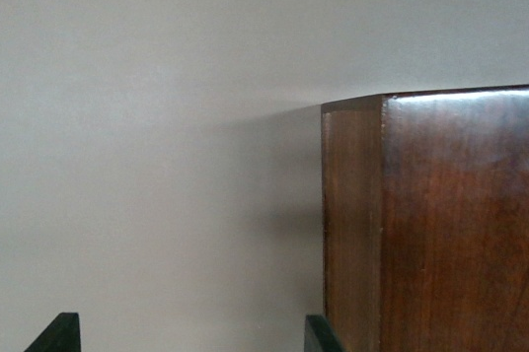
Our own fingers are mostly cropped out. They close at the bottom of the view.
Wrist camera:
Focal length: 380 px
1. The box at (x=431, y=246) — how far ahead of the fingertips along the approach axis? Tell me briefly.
Something like 6.4 inches.
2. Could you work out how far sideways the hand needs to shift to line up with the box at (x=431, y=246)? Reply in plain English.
7.7 inches to the right to line up with the box at (x=431, y=246).
